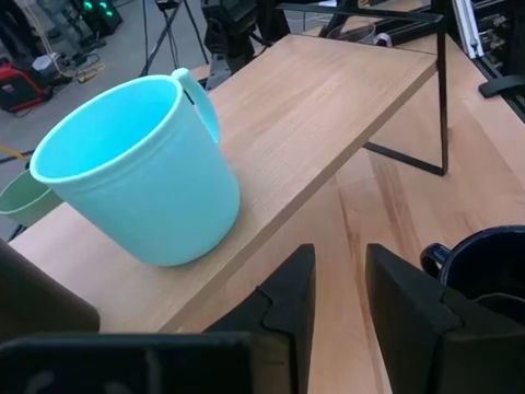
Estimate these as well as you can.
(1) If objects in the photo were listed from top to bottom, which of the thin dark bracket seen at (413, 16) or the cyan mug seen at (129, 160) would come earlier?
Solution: the thin dark bracket
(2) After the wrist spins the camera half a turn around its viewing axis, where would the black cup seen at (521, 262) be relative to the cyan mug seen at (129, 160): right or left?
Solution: left
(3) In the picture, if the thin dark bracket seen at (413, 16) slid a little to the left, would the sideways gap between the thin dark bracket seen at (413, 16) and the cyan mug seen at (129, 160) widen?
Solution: no
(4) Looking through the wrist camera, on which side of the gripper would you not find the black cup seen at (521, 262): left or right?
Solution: left
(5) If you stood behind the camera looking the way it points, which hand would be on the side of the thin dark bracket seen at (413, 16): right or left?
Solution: right
